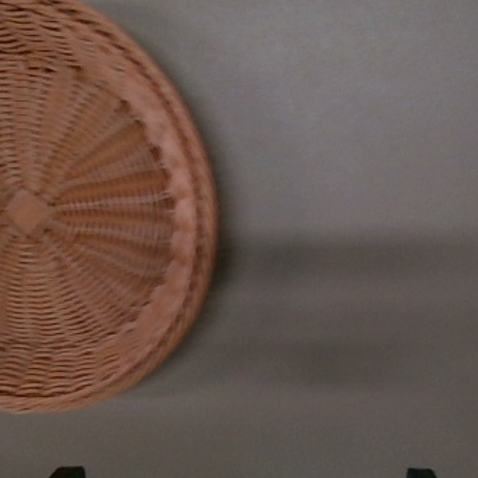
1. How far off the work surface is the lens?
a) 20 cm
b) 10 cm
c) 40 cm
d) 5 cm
c
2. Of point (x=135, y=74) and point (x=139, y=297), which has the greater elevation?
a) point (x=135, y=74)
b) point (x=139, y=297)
a
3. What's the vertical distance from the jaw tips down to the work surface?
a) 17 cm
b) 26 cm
b
